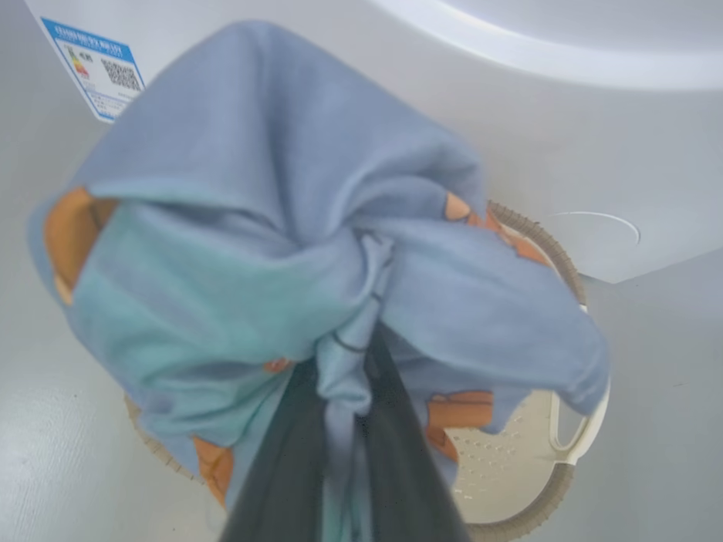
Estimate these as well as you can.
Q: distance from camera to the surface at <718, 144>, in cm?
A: 23.5 centimeters
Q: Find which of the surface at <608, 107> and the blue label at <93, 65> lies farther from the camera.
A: The blue label at <93, 65>
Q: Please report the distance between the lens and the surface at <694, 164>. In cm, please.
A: 25.7 centimeters
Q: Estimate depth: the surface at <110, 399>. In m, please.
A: 0.316 meters
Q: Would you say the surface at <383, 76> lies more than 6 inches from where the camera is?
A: Yes
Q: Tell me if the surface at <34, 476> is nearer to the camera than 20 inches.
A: Yes
